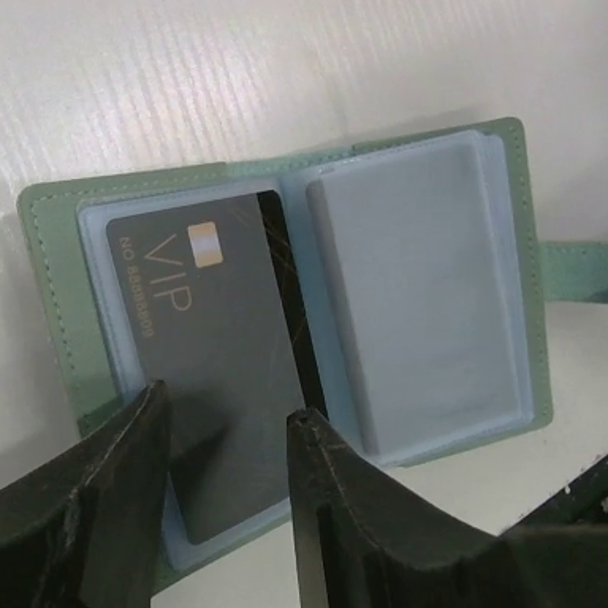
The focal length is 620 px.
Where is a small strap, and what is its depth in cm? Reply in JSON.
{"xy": [585, 271], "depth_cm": 20.2}
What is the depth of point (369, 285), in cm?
18.1
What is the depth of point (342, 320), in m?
0.18
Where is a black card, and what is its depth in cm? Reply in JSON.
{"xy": [208, 276], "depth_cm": 16.3}
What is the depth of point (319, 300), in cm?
18.0
